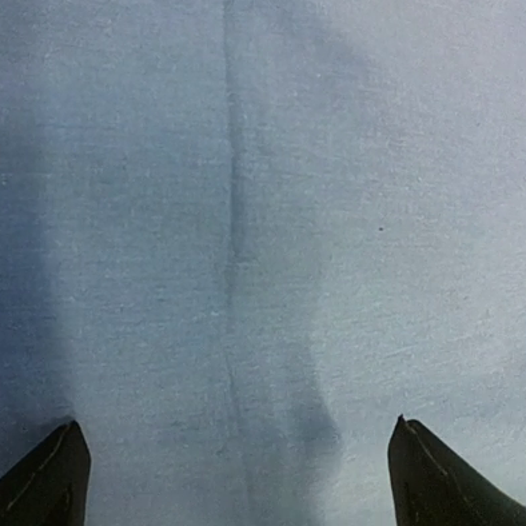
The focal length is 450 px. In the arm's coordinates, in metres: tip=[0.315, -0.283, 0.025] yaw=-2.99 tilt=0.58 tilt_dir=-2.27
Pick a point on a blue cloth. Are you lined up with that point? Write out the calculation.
Blue cloth: at (227, 178)
Going straight down, the gripper lands at: (206, 417)
Offset right in the image ≈ 0.006 m
Offset up in the image ≈ 0.062 m
Image right, in the arm's axes = (cos(yaw), sin(yaw)) = (cos(-2.99), sin(-2.99)) = (-0.989, -0.151)
Image up, in the arm's axes = (-sin(yaw), cos(yaw)) = (0.151, -0.989)
Move = offset right × image right + offset up × image up = 0.006 × (-0.989, -0.151) + 0.062 × (0.151, -0.989) = (0.003, -0.062) m
New position = tip + move = (0.315, -0.283) + (0.003, -0.062) = (0.318, -0.345) m
Distance to move = √(0.003² + (-0.062)²) = 0.062 m
Lined up (within 0.02 m)? 0.062 ≥ 0.02, so no
